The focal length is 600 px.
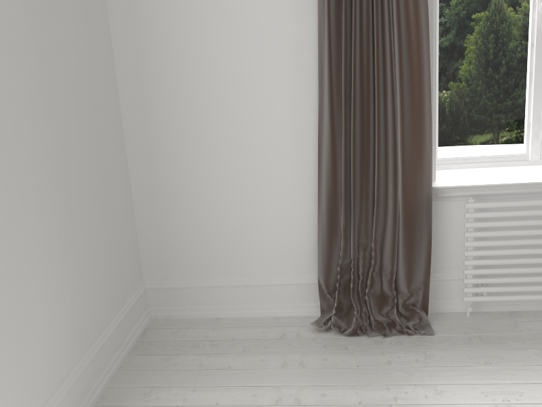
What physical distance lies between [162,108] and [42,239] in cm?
108

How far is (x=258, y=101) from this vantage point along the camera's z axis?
9.61 ft

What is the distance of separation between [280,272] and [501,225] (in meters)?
1.11

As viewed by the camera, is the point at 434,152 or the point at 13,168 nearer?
the point at 13,168

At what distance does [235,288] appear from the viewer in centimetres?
317

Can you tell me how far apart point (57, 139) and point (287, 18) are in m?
1.21

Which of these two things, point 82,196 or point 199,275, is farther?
point 199,275

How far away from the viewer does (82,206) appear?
2475 mm

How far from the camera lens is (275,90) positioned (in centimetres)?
291

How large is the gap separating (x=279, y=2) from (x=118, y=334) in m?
1.71

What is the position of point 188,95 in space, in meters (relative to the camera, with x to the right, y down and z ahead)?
(-0.40, -0.53, 2.95)

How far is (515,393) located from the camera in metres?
2.32

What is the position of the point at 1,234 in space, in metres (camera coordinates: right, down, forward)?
(-0.84, 0.10, 1.86)

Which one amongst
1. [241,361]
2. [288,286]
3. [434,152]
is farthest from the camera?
[288,286]

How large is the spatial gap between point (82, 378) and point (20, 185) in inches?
33.5

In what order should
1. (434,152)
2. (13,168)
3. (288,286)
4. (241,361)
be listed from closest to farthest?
(13,168) → (241,361) → (434,152) → (288,286)

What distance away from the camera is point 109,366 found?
104 inches

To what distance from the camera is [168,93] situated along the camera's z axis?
2959 mm

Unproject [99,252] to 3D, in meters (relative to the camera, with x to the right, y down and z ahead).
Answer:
(-0.76, 0.21, 2.63)

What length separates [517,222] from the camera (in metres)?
2.84

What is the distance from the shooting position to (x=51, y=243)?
219 cm

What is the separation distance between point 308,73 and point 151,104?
79 cm

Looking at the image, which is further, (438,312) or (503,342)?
(438,312)
